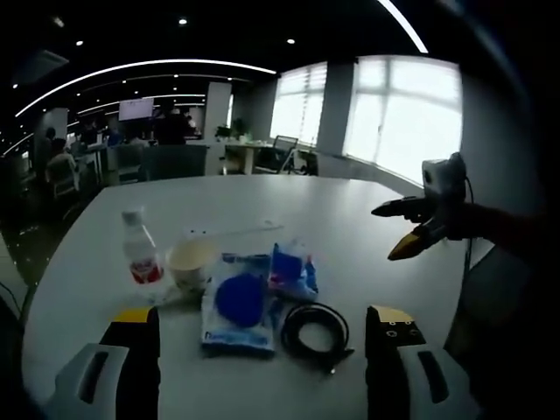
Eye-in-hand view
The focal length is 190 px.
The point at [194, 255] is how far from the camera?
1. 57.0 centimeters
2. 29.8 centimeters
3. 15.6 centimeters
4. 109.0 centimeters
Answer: 2
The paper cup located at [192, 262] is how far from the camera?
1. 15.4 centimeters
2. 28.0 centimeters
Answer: 2
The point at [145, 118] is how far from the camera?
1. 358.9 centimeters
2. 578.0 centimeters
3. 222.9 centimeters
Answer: 3
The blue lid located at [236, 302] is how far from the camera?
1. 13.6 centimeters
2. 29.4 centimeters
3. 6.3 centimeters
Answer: 2
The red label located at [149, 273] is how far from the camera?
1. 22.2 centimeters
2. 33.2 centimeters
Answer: 1
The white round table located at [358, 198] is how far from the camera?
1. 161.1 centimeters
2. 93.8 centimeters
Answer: 2
